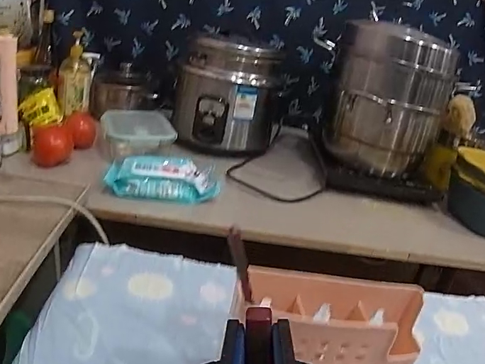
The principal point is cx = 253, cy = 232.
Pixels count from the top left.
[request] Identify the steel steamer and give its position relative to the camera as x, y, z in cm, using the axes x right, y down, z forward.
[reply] (27.5, -22.2, 82.0)
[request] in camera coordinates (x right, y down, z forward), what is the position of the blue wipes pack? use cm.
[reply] (-16.3, -6.9, 72.7)
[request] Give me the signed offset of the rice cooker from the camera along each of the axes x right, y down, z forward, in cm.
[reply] (-5.3, -25.1, 89.9)
